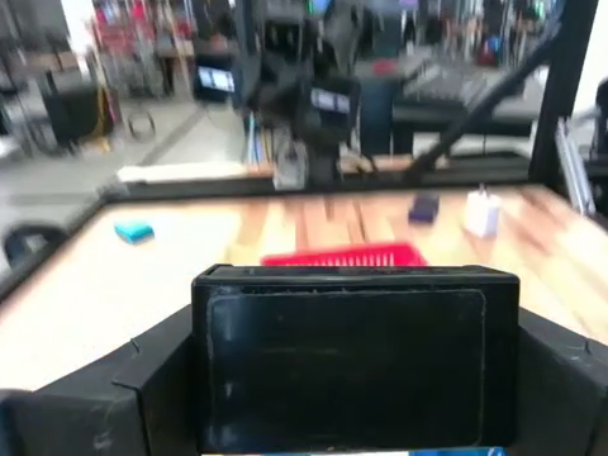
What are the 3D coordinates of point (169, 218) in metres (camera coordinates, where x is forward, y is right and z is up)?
(0.631, -0.207, 0.015)

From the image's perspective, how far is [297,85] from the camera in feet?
1.40

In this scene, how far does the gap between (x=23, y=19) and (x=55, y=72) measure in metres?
0.48

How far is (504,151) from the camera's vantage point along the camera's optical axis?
2.582 ft

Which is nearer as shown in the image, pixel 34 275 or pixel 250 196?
pixel 34 275

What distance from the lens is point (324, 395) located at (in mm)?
75

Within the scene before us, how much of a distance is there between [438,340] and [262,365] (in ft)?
0.11

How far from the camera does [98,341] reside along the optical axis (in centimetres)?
39.2

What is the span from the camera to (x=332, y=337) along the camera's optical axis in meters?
0.07

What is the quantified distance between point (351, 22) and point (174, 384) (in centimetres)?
68.7

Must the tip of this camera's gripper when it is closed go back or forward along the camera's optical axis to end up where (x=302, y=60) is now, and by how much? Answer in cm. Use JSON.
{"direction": "forward", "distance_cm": 33.1}

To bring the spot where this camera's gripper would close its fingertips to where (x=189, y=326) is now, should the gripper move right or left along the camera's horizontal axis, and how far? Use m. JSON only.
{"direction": "left", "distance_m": 0.034}

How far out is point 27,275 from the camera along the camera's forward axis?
0.49 m

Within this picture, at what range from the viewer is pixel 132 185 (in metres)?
0.72

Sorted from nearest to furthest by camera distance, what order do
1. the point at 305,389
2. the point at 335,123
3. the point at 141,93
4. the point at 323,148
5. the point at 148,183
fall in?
1. the point at 305,389
2. the point at 335,123
3. the point at 323,148
4. the point at 148,183
5. the point at 141,93

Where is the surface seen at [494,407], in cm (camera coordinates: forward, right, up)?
(7.7, 3.6, -3.4)

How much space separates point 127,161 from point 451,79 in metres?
2.95

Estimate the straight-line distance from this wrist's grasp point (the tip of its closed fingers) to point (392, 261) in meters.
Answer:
0.32

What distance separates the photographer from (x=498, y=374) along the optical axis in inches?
3.02

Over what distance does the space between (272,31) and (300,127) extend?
10.4cm

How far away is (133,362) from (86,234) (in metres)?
0.60

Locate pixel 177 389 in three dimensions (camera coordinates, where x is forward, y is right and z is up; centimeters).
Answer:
(7.0, -2.2, -2.8)

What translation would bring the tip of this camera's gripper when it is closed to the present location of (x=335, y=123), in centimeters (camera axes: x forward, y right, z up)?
(34.7, 2.3, 13.6)

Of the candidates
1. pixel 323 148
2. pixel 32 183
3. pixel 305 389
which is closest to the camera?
pixel 305 389

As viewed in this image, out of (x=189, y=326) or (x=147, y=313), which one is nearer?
(x=189, y=326)

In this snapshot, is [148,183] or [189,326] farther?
[148,183]

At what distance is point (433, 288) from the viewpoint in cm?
7.5
